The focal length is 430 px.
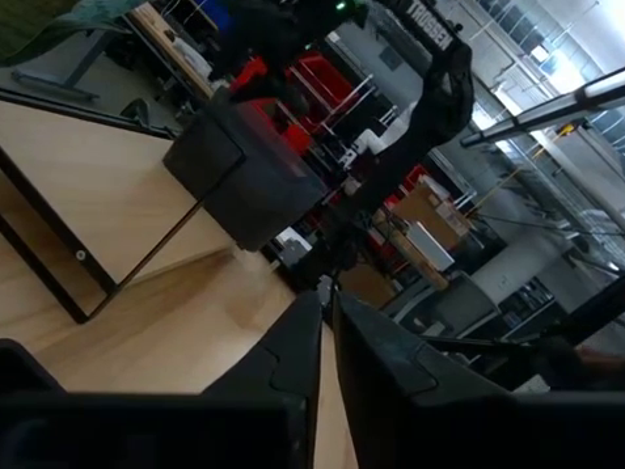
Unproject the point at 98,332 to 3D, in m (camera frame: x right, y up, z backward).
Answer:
(-0.172, -0.079, -0.331)

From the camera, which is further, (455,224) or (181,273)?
(455,224)

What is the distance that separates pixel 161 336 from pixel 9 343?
0.700 feet

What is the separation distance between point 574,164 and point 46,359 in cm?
422.1

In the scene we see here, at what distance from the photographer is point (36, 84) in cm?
270.6

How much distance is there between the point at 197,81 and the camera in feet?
7.97

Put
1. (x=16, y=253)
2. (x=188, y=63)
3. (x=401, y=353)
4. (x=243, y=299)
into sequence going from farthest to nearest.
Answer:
(x=188, y=63)
(x=243, y=299)
(x=16, y=253)
(x=401, y=353)

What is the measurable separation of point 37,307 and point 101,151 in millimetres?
217

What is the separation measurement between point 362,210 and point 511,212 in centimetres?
375.4

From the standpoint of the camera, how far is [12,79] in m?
2.52

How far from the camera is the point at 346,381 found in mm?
89

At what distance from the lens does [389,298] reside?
122.07 inches

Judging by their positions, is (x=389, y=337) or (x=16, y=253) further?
(x=16, y=253)

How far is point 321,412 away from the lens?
1.759ft

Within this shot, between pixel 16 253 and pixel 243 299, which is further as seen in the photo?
pixel 243 299

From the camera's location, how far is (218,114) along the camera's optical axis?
55.2cm

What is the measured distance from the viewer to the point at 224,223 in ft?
1.94

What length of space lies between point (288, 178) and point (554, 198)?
4.11 meters

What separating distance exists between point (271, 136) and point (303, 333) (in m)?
0.54

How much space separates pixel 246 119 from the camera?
22.17 inches

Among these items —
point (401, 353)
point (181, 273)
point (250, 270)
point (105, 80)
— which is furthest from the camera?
point (105, 80)

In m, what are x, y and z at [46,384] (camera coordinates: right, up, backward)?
(-0.119, -0.067, -0.182)

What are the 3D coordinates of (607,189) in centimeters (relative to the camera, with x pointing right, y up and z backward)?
(243.9, 37.4, -361.3)
